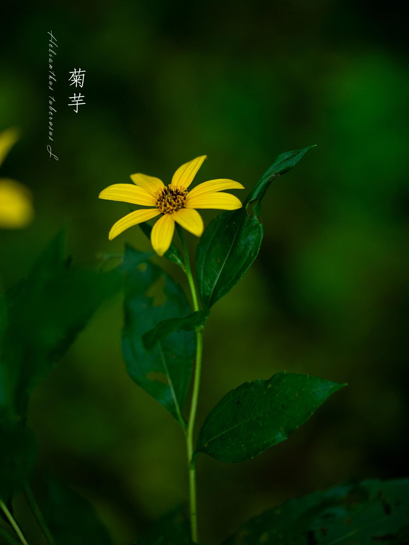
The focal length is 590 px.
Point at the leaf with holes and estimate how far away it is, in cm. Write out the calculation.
Location: (169, 349)
Opposite edges: (132, 248), (181, 424)
Size in pixels = sqrt((181 - 132)^2 + (424 - 248)^2) = 183 px
Real size ≈ 9.8 cm
Depth = focal length * real size / size in pixels = 590 * 9.8 / 183 = 31.6 cm
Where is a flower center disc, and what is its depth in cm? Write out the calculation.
Location: (170, 199)
Opposite edges: (155, 205), (187, 192)
Size in pixels = sqrt((187 - 155)^2 + (205 - 192)^2) = 35 px
Real size ≈ 1.7 cm
Depth = focal length * real size / size in pixels = 590 * 1.7 / 35 = 28.7 cm
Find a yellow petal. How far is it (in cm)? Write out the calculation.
Location: (213, 201)
Opposite edges: (186, 200), (241, 203)
Size in pixels = sqrt((241 - 186)^2 + (203 - 200)^2) = 55 px
Real size ≈ 2.6 cm
Depth = focal length * real size / size in pixels = 590 * 2.6 / 55 = 27.9 cm
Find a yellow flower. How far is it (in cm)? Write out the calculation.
Location: (171, 202)
Opposite edges: (100, 198), (243, 188)
Size in pixels = sqrt((243 - 100)^2 + (198 - 188)^2) = 143 px
Real size ≈ 6.9 cm
Depth = focal length * real size / size in pixels = 590 * 6.9 / 143 = 28.5 cm
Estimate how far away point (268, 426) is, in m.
0.253
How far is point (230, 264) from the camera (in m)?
0.281
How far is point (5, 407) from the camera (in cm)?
24.8
